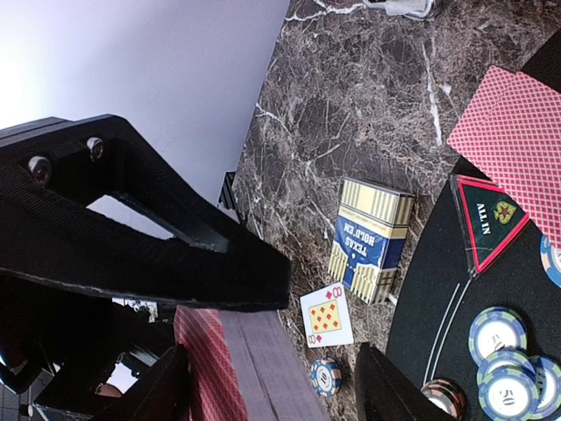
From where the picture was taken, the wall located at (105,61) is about 42.0 centimetres away.
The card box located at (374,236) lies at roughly 22.0 centimetres from the camera.
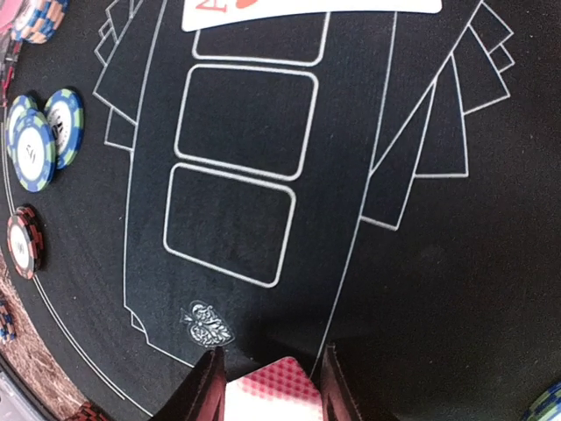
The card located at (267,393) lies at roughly 9.9 centimetres from the camera.
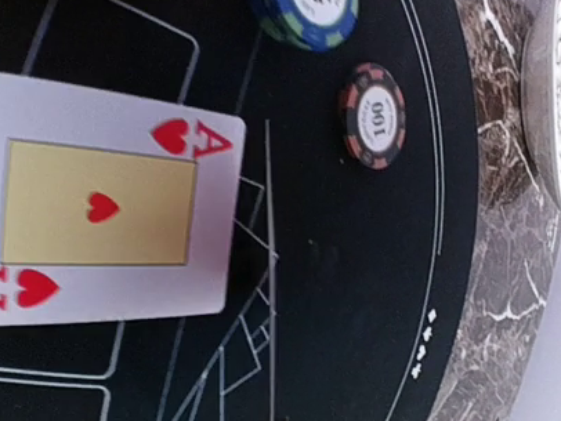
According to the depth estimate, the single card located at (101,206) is 12.0 centimetres from the camera.
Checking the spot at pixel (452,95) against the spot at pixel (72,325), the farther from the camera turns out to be the spot at pixel (452,95).
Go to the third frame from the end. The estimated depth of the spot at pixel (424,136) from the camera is 19.8 centimetres.
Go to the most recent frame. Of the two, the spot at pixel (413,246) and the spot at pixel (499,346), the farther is the spot at pixel (499,346).
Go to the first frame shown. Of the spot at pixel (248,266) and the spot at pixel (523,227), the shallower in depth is the spot at pixel (248,266).
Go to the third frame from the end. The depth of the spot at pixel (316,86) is 33.4 centimetres.
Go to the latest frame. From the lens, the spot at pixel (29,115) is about 10.4 centimetres away.
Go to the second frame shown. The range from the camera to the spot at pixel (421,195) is 7.8 centimetres.
